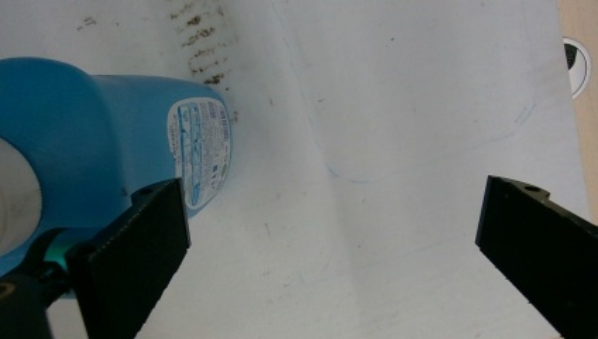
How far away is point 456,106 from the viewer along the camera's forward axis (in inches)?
9.63

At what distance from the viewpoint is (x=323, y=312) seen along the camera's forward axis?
278 millimetres

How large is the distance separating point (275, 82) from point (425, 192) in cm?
15.3

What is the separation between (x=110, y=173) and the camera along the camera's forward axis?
92 millimetres

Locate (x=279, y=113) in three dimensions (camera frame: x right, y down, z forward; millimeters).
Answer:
(-15, -44, 246)

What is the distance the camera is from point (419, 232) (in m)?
0.264

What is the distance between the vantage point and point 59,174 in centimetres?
8.5

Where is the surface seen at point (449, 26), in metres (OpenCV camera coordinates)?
(0.116, -0.110, 0.234)

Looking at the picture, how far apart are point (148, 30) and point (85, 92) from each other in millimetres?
174

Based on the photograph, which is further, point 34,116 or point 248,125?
point 248,125

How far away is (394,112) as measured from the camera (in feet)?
0.806

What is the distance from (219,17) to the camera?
232 millimetres

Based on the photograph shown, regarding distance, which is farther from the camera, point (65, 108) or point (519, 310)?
point (519, 310)

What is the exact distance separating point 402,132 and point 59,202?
228mm

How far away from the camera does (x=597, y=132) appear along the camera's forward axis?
263 mm

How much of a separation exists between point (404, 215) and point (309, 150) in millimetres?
98

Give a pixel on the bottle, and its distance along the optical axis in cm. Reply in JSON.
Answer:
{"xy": [86, 134], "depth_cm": 9.0}
